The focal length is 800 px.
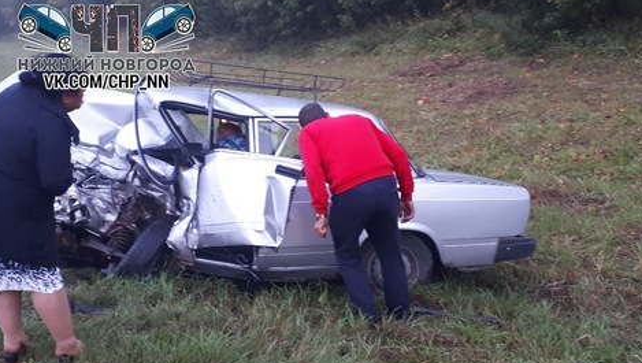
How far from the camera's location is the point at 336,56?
18449mm

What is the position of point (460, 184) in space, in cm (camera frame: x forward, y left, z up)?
(530, -91, -2)

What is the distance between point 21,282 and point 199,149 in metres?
1.87

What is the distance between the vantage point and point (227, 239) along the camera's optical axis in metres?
4.70

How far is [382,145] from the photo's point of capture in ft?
15.2

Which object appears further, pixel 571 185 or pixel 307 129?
pixel 571 185

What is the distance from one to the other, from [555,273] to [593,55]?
8412 millimetres

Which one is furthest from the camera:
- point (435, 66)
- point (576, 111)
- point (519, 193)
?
point (435, 66)

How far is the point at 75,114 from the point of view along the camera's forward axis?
576 centimetres

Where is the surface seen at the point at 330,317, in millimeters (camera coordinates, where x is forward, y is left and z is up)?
(4646, -54, -784)

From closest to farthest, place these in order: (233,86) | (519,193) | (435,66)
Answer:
(519,193) → (233,86) → (435,66)

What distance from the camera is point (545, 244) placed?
20.5ft

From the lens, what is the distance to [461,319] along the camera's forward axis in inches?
184

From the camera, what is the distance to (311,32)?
21.5 meters

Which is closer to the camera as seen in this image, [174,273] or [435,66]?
[174,273]

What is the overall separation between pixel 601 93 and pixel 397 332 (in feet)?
25.3

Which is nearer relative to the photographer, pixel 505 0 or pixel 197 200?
pixel 197 200

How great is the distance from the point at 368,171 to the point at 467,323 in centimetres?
107

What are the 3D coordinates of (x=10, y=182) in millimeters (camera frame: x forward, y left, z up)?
(3492, 1377, -6)

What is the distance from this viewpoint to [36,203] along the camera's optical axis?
11.8ft

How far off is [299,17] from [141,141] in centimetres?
1630

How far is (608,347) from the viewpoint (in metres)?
4.30

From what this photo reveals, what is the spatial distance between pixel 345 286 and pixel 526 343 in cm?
116
